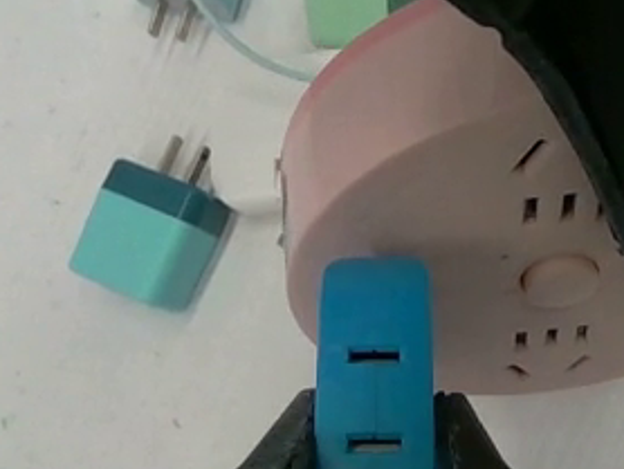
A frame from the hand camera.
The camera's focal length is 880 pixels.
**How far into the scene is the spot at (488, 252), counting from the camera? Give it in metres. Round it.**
about 0.14 m

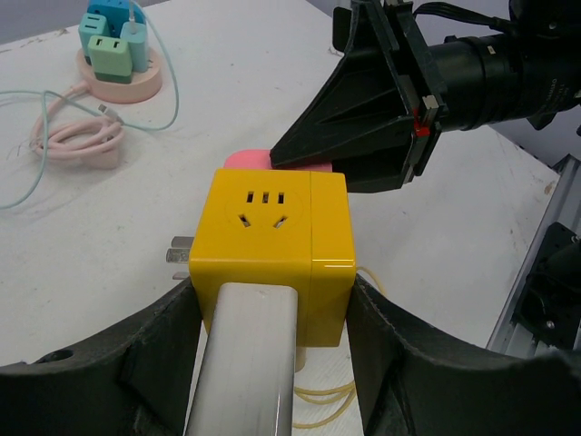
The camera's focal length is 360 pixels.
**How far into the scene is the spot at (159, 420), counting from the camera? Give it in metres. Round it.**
about 0.09 m

